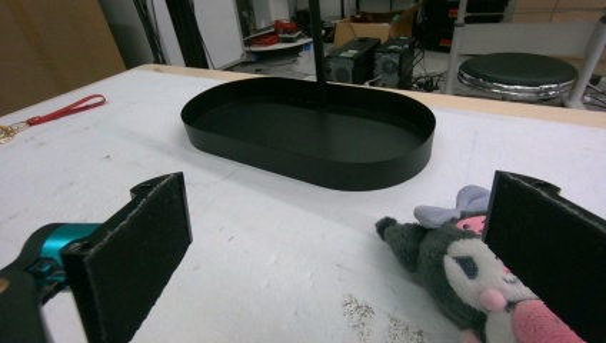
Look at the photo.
Query: Which is at a greater distance from the camera, point (263,87) or the black oval tray seen at (343,172)?
Result: point (263,87)
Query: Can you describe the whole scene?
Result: Two black gripper fingers reach over a white tabletop, with a grey-and-pink plush toy by the right finger and a black oval tray with an upright pole further back. A red strap lies on the left side of the table. Behind it is a cluttered room with a round black stool, cables and various equipment.
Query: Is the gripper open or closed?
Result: Open
Query: In this picture, how far from the camera is point (45,80), in millimetres? No need to be exact. Say it as you would aloud.
Result: one thousand five hundred sixty-three millimetres
Query: the depth at point (187,33), in millimetres? No need to be exact. Say it as you would aloud.
Result: one thousand two hundred ninety-five millimetres
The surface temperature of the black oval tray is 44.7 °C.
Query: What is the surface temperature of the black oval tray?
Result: The surface temperature of the black oval tray is 44.7 °C.
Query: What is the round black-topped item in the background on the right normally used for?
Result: It is a stool, normally used for sitting on.
Query: Can you tell how far point (139,140) is from the camera, in millimetres? No need to be exact. Say it as you would aloud.
Result: three hundred eighty-seven millimetres
